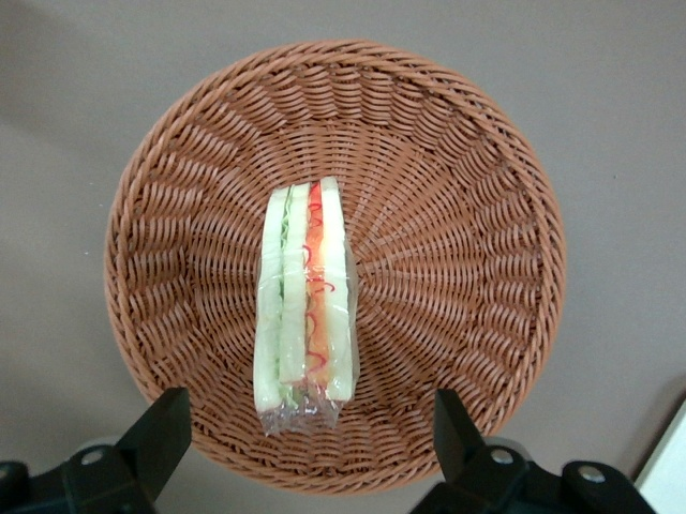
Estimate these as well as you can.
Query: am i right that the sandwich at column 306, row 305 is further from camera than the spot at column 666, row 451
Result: No.
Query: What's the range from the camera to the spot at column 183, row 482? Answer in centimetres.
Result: Approximately 33.6 centimetres.
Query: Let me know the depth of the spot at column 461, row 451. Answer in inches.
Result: Approximately 4.5 inches.
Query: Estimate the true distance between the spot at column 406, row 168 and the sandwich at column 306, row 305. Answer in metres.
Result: Approximately 0.133 metres.
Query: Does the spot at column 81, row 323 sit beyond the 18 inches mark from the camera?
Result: No.
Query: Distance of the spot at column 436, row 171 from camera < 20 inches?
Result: Yes.
